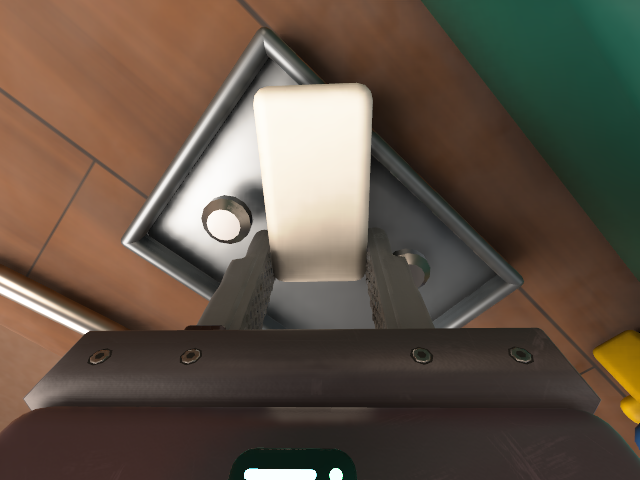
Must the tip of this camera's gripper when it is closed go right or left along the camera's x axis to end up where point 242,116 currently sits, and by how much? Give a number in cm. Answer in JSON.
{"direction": "left", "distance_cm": 3.7}

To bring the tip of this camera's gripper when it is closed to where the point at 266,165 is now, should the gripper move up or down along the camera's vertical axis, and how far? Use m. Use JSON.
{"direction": "up", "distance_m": 0.032}

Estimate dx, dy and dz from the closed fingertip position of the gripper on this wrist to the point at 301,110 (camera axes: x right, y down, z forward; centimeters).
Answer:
(-0.7, -5.0, -4.9)

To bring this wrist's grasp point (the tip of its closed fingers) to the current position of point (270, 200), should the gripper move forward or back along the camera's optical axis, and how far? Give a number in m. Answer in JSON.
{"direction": "back", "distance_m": 0.033}

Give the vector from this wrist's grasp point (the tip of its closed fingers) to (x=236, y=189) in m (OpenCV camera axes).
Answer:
(-0.045, -0.030, 0.005)

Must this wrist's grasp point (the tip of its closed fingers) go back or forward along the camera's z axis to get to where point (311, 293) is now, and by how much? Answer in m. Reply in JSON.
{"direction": "forward", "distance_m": 0.033}

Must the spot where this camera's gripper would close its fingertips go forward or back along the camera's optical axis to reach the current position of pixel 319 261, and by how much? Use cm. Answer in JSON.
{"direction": "back", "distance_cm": 2.1}

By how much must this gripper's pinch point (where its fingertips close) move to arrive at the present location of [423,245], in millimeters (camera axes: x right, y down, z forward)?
(58, 0, 16)

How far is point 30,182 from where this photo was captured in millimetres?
178

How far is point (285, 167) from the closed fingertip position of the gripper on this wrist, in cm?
5.2

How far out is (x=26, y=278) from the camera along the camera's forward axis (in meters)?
0.201

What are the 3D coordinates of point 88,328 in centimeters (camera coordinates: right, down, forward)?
(-14.9, 5.7, 20.4)

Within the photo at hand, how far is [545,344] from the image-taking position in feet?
0.229

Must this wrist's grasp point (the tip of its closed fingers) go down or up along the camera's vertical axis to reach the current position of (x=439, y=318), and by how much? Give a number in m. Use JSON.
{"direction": "down", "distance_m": 0.045}

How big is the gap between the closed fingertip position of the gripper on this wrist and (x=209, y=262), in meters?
0.071

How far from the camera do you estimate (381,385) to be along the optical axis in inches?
2.44

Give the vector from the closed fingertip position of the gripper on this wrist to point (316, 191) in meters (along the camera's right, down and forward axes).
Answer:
(-0.002, -0.023, -0.035)

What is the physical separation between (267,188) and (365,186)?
0.131ft

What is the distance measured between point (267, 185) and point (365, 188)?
40 millimetres

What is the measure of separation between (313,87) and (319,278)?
80 mm
